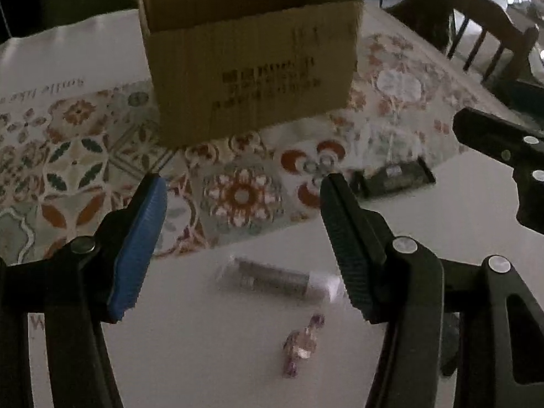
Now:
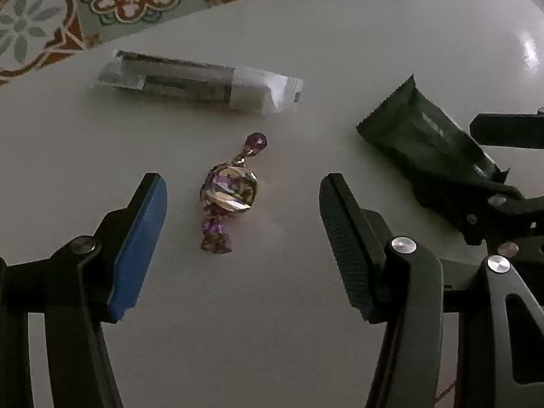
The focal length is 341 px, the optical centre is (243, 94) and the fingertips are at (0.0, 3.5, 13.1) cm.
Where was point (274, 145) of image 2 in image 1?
[330, 325]
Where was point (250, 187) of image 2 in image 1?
[312, 345]
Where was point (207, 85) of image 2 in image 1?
[292, 286]
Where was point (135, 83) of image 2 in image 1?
[247, 282]
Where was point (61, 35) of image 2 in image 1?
[189, 233]
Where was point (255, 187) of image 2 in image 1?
[315, 345]
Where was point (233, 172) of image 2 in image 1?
[302, 336]
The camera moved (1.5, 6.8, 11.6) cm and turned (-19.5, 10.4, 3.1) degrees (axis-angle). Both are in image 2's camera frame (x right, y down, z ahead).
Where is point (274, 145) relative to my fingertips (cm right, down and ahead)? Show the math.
Match in image 1: (330, 325)
Lens distortion: too large to triangulate
Estimated depth: about 16.2 cm
Right of the camera = (x - centre x) * depth / focal length = (274 - 243) * 16.2 / 341 = 1.5 cm
Down from the camera = (y - centre y) * depth / focal length = (145 - 94) * 16.2 / 341 = 2.4 cm
Offset = (right, down, depth) - fingertips = (1.5, 2.4, 16.2) - (0.0, 3.5, 13.1) = (1.5, -1.1, 3.1) cm
Is that point where the fingertips would close? no
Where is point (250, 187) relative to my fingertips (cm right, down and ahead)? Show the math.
Match in image 1: (312, 345)
Lens distortion: too large to triangulate
Estimated depth: about 13.8 cm
Right of the camera = (x - centre x) * depth / focal length = (250 - 243) * 13.8 / 341 = 0.3 cm
Down from the camera = (y - centre y) * depth / focal length = (187 - 94) * 13.8 / 341 = 3.8 cm
Offset = (right, down, depth) - fingertips = (0.3, 3.8, 13.8) - (0.0, 3.5, 13.1) = (0.3, 0.3, 0.7) cm
Is that point where the fingertips would close? maybe
